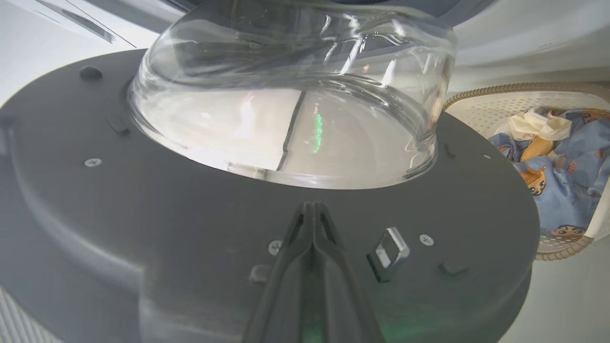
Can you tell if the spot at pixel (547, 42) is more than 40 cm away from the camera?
no
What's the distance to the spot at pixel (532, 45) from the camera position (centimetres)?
25.0 cm
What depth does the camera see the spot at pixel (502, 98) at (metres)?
0.392 m
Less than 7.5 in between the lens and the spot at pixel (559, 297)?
no
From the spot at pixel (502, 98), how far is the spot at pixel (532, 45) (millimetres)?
166 mm
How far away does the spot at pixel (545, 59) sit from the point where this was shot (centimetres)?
26.5 cm
